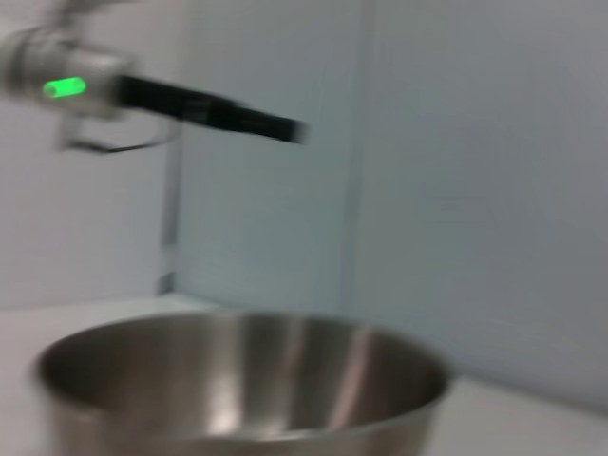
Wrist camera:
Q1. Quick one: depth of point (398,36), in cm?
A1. about 66.5cm

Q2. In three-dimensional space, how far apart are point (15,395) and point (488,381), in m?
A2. about 0.474m

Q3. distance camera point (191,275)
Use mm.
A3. about 975mm

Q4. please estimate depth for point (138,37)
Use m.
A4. about 0.921m

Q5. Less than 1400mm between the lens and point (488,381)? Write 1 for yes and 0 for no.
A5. 1

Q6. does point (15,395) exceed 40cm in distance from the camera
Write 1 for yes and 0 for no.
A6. 1

